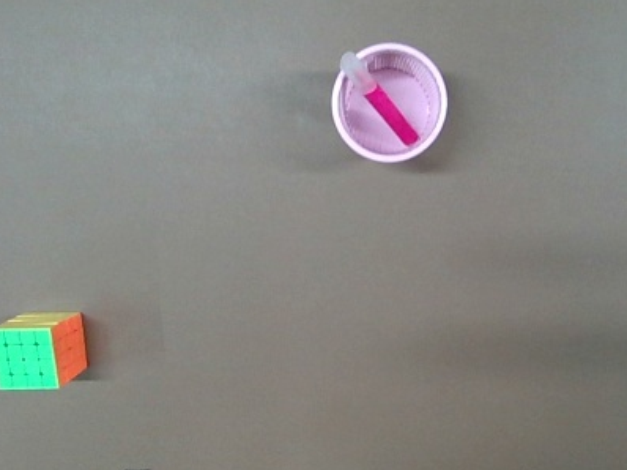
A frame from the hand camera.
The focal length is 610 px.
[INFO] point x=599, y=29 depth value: 0.54 m
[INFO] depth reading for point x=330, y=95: 0.58 m
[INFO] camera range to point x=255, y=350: 0.62 m
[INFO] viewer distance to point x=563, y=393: 0.59 m
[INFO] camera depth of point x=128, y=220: 0.61 m
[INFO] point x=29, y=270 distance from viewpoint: 0.63 m
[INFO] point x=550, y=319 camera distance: 0.58 m
